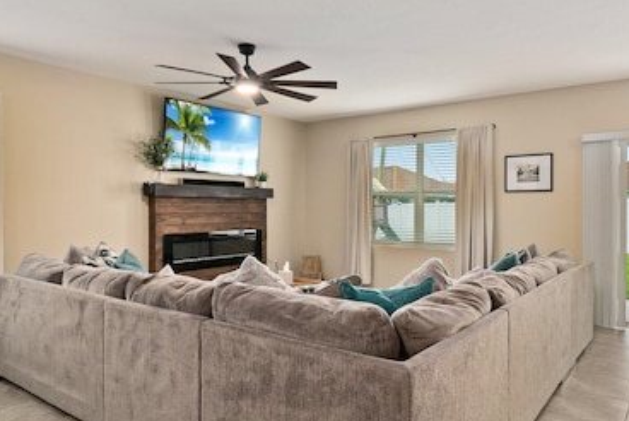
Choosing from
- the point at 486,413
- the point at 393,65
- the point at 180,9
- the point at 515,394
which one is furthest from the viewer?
the point at 393,65

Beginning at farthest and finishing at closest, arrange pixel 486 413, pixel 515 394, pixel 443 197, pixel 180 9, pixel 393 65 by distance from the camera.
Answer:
pixel 443 197
pixel 393 65
pixel 180 9
pixel 515 394
pixel 486 413

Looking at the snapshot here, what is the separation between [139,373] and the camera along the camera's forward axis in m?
2.30

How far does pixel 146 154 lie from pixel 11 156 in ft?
4.23

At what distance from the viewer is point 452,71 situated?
4.47 m

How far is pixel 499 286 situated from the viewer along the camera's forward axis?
228 centimetres

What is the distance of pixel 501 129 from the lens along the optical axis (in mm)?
5417

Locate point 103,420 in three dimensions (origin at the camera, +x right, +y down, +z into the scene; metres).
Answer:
(-1.10, 1.10, 2.53)

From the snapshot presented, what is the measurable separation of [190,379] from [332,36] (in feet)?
9.00

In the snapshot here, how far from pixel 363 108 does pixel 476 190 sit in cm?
188

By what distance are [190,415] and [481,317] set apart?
4.38ft

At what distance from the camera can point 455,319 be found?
5.84ft

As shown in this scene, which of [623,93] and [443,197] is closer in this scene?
[623,93]

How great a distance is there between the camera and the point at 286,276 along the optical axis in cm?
578

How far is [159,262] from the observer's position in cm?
547

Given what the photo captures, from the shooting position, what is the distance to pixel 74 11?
3.36 meters

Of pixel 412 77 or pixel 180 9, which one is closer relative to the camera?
pixel 180 9

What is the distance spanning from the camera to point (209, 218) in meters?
5.95

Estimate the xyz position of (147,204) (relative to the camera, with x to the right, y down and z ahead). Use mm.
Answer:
(-1884, -70, 5494)

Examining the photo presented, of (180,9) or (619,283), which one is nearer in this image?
(180,9)

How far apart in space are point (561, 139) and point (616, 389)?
9.45 feet

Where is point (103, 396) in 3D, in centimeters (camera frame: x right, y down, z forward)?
(-109, 97, 252)

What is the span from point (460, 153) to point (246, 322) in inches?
175
